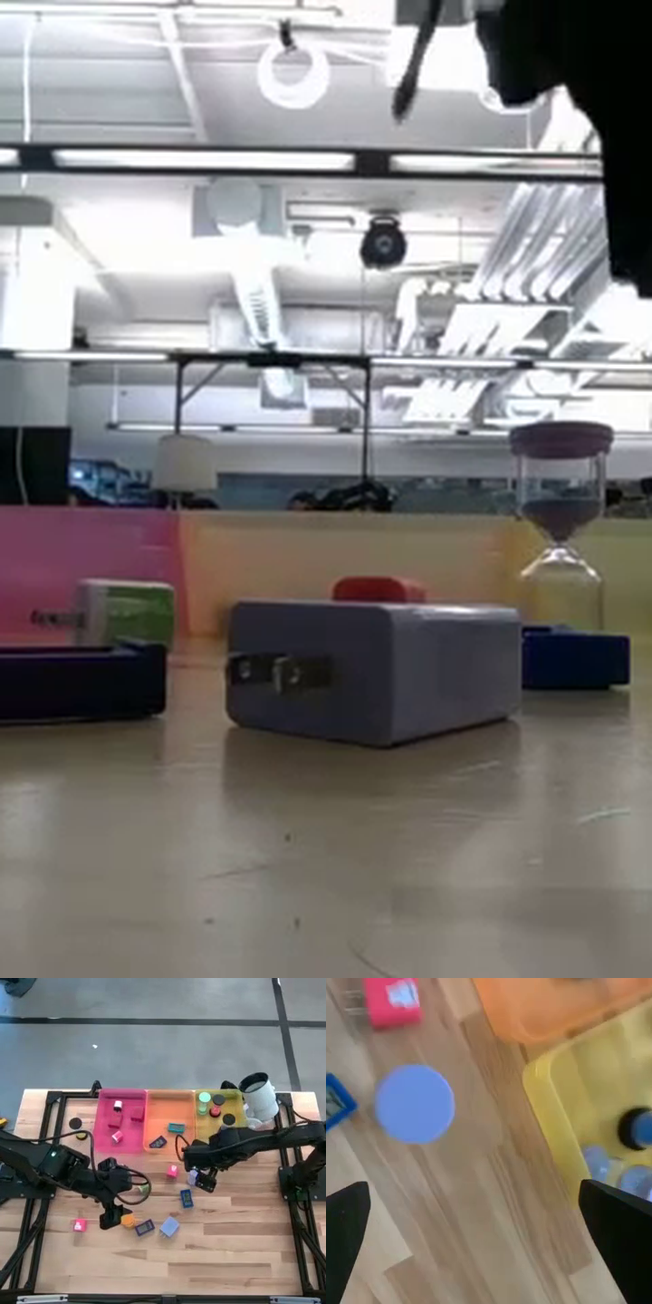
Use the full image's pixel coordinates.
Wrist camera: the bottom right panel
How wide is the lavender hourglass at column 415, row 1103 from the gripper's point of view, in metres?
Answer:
about 0.043 m
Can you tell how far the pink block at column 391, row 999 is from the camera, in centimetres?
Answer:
about 21.3 cm
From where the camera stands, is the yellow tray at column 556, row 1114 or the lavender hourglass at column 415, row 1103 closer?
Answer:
the lavender hourglass
